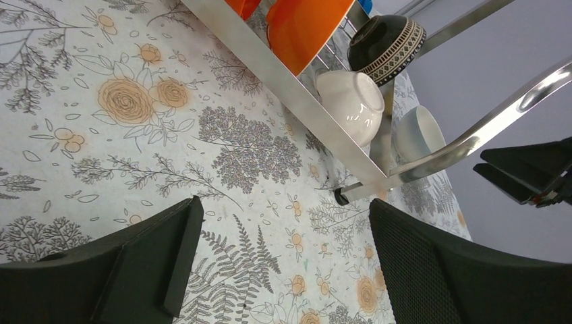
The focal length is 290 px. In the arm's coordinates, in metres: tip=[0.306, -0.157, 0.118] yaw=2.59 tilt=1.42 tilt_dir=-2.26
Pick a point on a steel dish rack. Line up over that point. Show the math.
Steel dish rack: at (380, 179)
Where the gripper would land: (187, 240)
Gap right in the image ≈ 0.175 m
Gap up in the image ≈ 0.083 m
Image right, in the arm's axes = (cos(yaw), sin(yaw)) = (cos(2.59), sin(2.59)) = (-0.852, 0.524)
Image up, in the arm's axes = (-sin(yaw), cos(yaw)) = (-0.524, -0.852)
Move = gap right · image right + gap up · image up = 0.175 · (-0.852, 0.524) + 0.083 · (-0.524, -0.852) = (-0.193, 0.021) m
Goal = tip + move = (0.306, -0.157) + (-0.193, 0.021) = (0.113, -0.136) m
Length of the move = √((-0.193)² + 0.021²) = 0.194 m
Lined up before the move (within 0.02 m)? 0.194 ≥ 0.02, so no
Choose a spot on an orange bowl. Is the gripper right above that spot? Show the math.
Orange bowl: at (304, 20)
Where the gripper would land: (187, 240)
Gap right in the image ≈ 0.025 m
Gap up in the image ≈ 0.174 m
Image right, in the arm's axes = (cos(yaw), sin(yaw)) = (cos(2.59), sin(2.59)) = (-0.852, 0.524)
Image up, in the arm's axes = (-sin(yaw), cos(yaw)) = (-0.524, -0.852)
Move = gap right · image right + gap up · image up = 0.025 · (-0.852, 0.524) + 0.174 · (-0.524, -0.852) = (-0.112, -0.135) m
Goal = tip + move = (0.306, -0.157) + (-0.112, -0.135) = (0.194, -0.292) m
Length of the move = √((-0.112)² + (-0.135)²) = 0.175 m
Lined up (within 0.02 m)? 0.175 ≥ 0.02, so no
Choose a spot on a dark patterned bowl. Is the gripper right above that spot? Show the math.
Dark patterned bowl: at (386, 43)
Where the gripper would land: (187, 240)
Gap right in the image ≈ 0.167 m
Gap up in the image ≈ 0.257 m
Image right, in the arm's axes = (cos(yaw), sin(yaw)) = (cos(2.59), sin(2.59)) = (-0.852, 0.524)
Image up, in the arm's axes = (-sin(yaw), cos(yaw)) = (-0.524, -0.852)
Move = gap right · image right + gap up · image up = 0.167 · (-0.852, 0.524) + 0.257 · (-0.524, -0.852) = (-0.277, -0.131) m
Goal = tip + move = (0.306, -0.157) + (-0.277, -0.131) = (0.029, -0.288) m
Length of the move = √((-0.277)² + (-0.131)²) = 0.306 m
Lined up (within 0.02 m)? 0.306 ≥ 0.02, so no
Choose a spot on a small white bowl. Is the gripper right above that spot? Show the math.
Small white bowl: at (419, 140)
Where the gripper would land: (187, 240)
Gap right in the image ≈ 0.355 m
Gap up in the image ≈ 0.219 m
Image right, in the arm's axes = (cos(yaw), sin(yaw)) = (cos(2.59), sin(2.59)) = (-0.852, 0.524)
Image up, in the arm's axes = (-sin(yaw), cos(yaw)) = (-0.524, -0.852)
Move = gap right · image right + gap up · image up = 0.355 · (-0.852, 0.524) + 0.219 · (-0.524, -0.852) = (-0.417, -0.001) m
Goal = tip + move = (0.306, -0.157) + (-0.417, -0.001) = (-0.111, -0.158) m
Length of the move = √((-0.417)² + (-0.001)²) = 0.417 m
Lined up (within 0.02 m)? 0.417 ≥ 0.02, so no
